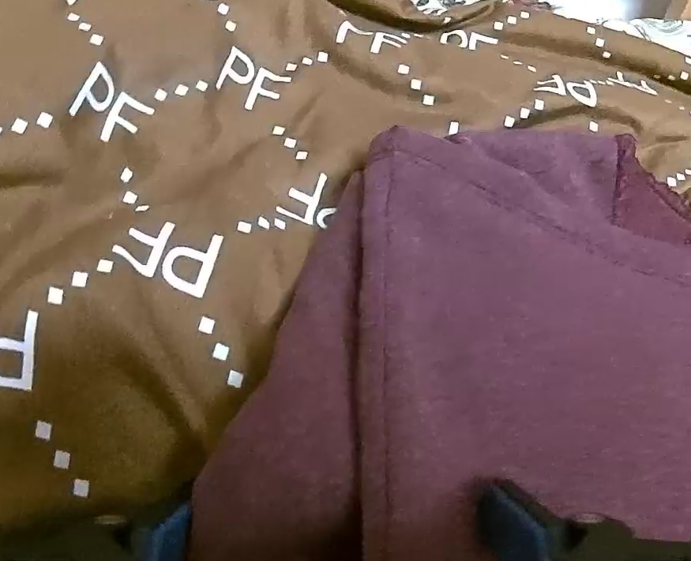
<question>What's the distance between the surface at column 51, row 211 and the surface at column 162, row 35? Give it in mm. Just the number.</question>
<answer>98</answer>
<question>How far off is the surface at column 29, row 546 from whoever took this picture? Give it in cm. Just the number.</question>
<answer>7.8</answer>
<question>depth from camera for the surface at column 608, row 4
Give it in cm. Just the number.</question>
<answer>43.6</answer>
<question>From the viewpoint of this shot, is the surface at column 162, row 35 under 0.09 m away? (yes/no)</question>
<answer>no</answer>
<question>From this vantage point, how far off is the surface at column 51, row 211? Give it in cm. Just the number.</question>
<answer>17.2</answer>
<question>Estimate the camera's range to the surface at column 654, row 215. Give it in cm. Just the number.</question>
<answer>25.0</answer>
